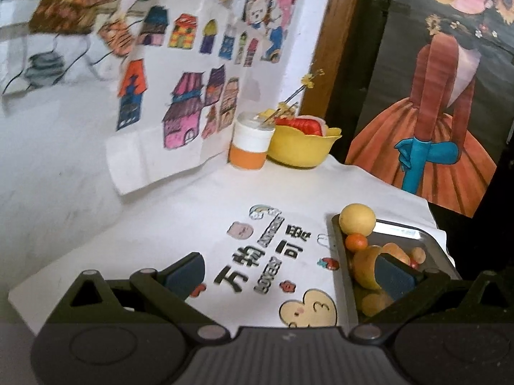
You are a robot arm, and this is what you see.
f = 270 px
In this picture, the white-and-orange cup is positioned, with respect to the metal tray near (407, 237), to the left.
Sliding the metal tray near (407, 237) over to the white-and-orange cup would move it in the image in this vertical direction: up.
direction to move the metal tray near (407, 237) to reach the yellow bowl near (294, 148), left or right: left
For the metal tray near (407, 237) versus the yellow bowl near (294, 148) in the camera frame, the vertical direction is down.
